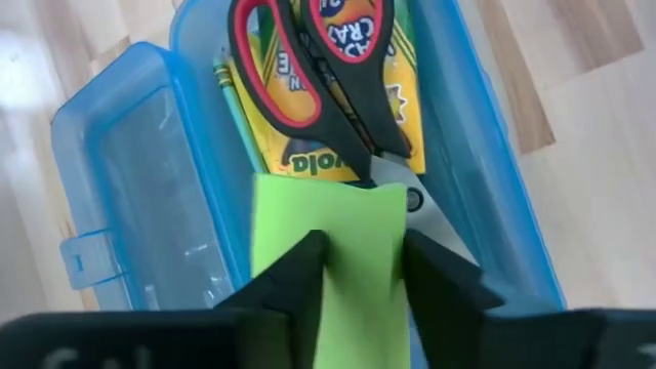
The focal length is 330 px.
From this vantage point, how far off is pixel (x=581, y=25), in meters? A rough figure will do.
about 0.15 m
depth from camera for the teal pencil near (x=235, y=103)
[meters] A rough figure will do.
about 0.18 m
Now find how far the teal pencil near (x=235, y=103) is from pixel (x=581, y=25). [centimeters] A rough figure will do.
about 17 cm
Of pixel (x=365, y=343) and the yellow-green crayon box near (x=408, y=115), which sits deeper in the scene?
the yellow-green crayon box near (x=408, y=115)
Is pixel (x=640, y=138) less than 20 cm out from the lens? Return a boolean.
true
